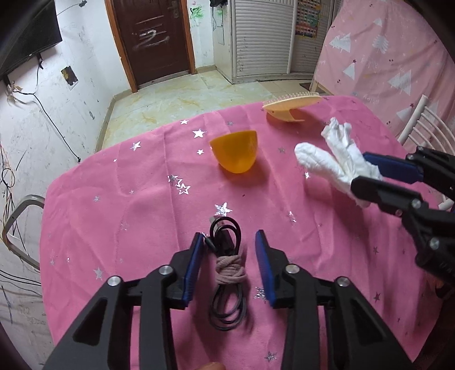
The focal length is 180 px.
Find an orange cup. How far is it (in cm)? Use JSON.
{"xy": [234, 150], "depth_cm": 13.7}
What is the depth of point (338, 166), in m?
0.107
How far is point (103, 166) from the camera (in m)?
0.166
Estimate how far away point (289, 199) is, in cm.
14.1
